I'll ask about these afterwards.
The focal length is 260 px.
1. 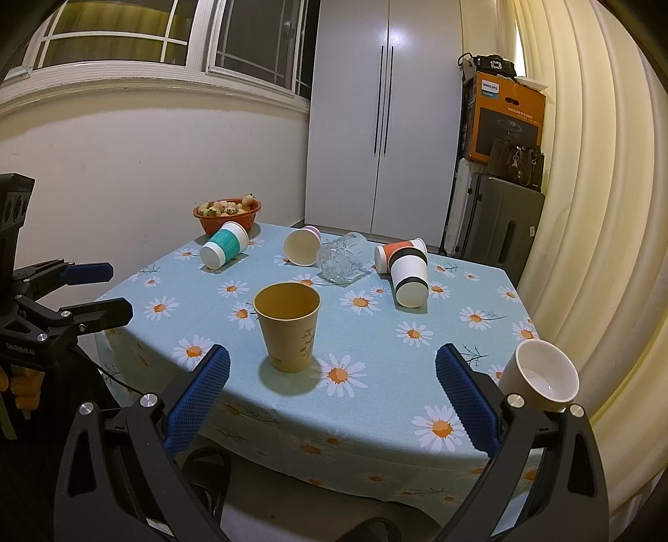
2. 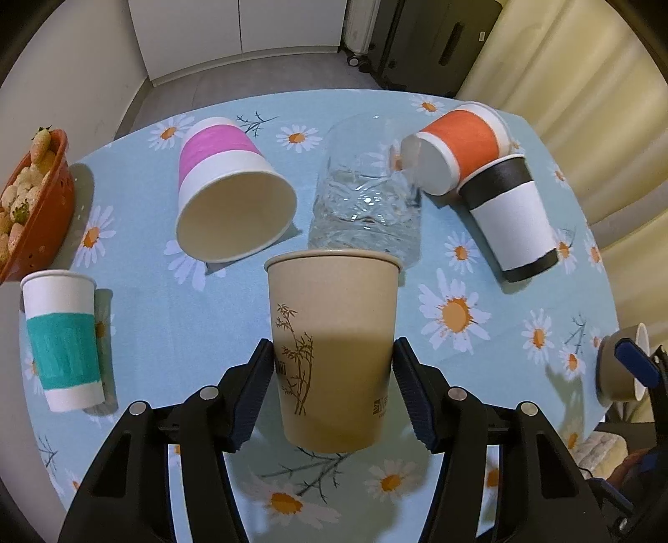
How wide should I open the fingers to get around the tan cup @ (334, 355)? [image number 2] About 51mm, judging by the image.
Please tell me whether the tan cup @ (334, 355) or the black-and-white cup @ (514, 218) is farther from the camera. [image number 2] The black-and-white cup is more distant.
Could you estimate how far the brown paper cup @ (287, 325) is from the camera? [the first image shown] Looks like 235mm.
